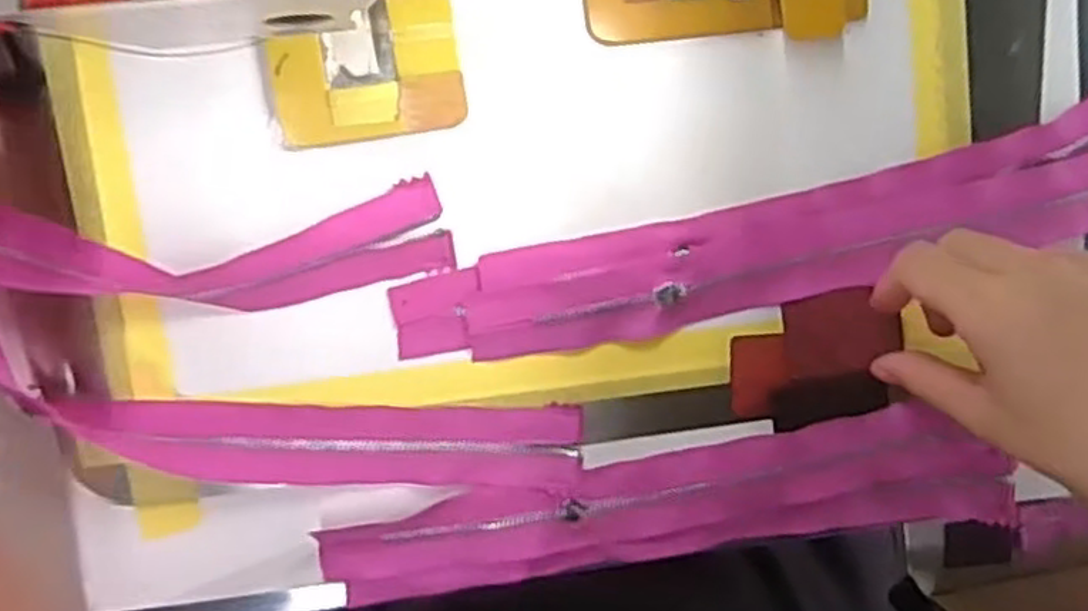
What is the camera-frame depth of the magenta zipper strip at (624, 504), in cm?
39.1
